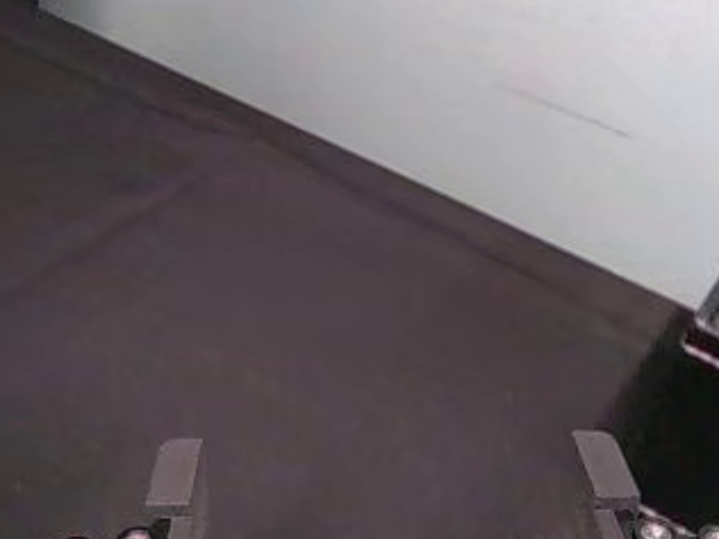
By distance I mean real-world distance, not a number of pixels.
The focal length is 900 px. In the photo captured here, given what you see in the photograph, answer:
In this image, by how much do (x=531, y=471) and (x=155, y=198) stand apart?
0.234 m

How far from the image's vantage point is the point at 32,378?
1.166ft

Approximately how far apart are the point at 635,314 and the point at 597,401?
2.78 inches

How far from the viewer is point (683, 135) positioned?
678 millimetres

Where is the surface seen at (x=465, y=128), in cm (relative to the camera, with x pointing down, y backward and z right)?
(-12.5, -78.7, 9.3)

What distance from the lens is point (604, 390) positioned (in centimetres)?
40.1

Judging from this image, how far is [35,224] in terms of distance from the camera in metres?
0.433

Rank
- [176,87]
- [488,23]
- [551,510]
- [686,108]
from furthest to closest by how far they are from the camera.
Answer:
[488,23], [686,108], [176,87], [551,510]

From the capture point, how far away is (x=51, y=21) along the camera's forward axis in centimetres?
62.0

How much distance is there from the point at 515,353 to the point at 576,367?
28 millimetres

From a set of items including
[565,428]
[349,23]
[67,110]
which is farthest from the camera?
[349,23]

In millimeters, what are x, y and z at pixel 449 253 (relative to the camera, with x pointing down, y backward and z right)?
(-9, -465, 46)

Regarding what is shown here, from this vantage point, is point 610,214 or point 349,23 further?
point 349,23

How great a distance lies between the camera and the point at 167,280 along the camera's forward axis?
1.363 feet

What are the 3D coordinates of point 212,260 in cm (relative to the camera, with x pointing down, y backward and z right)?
(-0.5, -43.1, -7.1)

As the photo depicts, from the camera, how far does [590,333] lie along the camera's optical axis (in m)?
0.431

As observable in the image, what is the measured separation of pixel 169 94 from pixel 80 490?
0.303m

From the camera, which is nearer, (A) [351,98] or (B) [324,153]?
(B) [324,153]

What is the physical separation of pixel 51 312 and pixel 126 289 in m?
0.035

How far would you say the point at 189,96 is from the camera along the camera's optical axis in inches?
21.94

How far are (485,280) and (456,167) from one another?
1.225 feet

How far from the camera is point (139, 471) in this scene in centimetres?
33.0

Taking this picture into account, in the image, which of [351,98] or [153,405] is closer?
[153,405]
